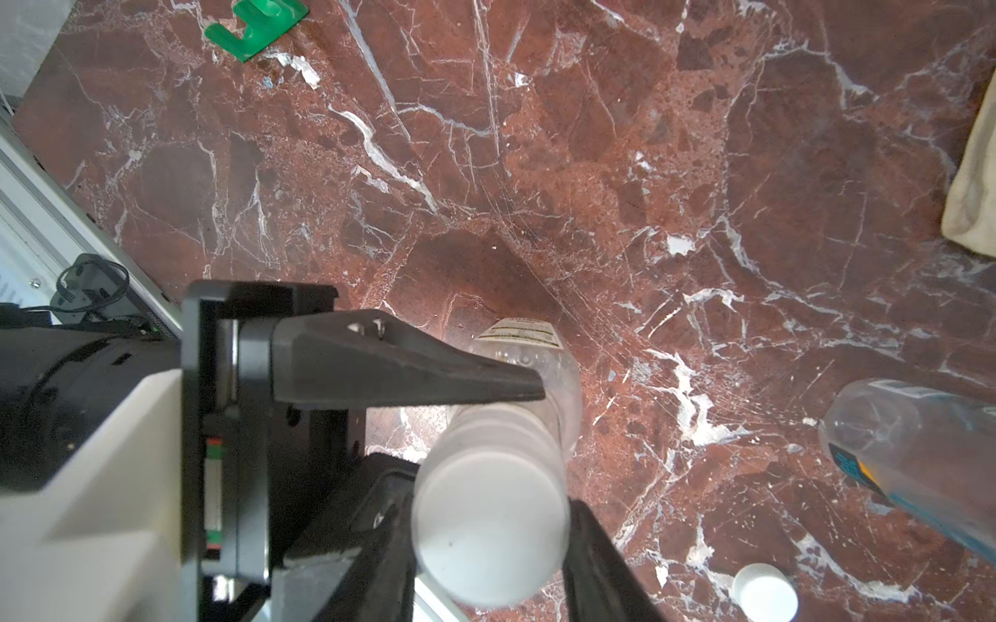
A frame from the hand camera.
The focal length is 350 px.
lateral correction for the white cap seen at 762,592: right
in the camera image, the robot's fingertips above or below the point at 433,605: above
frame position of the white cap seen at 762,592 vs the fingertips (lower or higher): lower
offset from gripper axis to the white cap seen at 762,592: right 20.9 cm; down 20.8 cm
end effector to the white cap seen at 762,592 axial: 8.9 cm
